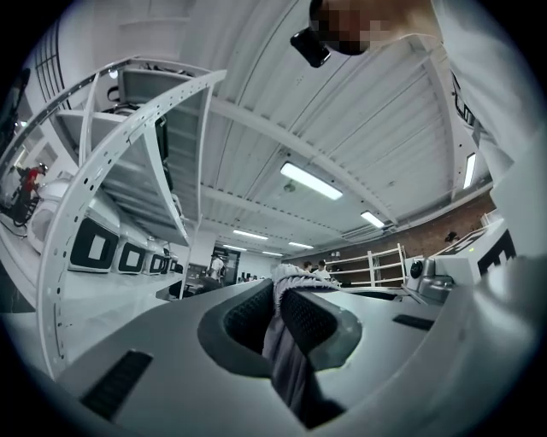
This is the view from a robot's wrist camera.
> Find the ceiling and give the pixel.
(299, 129)
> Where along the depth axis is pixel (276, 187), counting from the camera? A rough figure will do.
9 feet
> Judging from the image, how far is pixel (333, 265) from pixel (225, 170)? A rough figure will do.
17 feet
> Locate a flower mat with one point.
I can't see the flower mat here.
